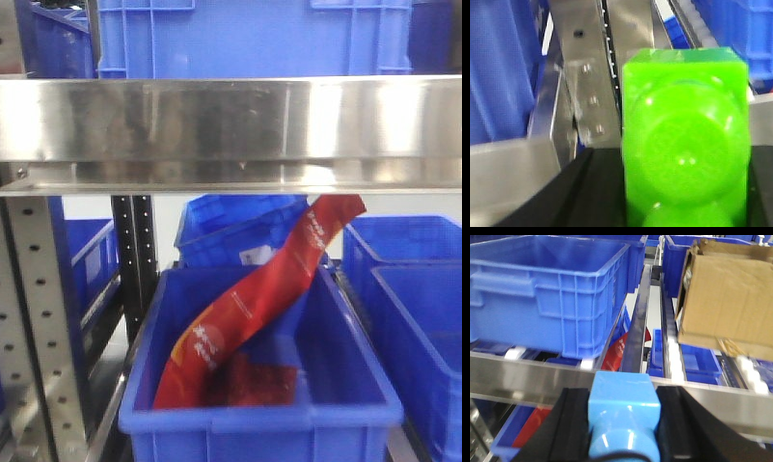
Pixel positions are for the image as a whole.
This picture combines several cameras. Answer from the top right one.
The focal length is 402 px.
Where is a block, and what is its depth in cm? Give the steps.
Location: (685, 127)
Opposite edges: (623, 159), (749, 159)
Size in the image = 749 - 623 = 126 px
True size ≈ 3.0 cm
Distance from the camera = focal length * true size / size in the image = 402 * 3.0 / 126 = 9.6 cm
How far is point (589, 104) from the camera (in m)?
0.50
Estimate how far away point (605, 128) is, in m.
0.53
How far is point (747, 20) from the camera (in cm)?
42.7
